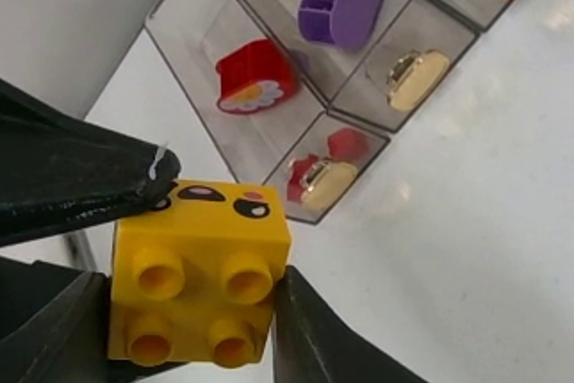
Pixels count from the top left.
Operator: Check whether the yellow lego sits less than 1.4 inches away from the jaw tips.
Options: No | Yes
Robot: Yes
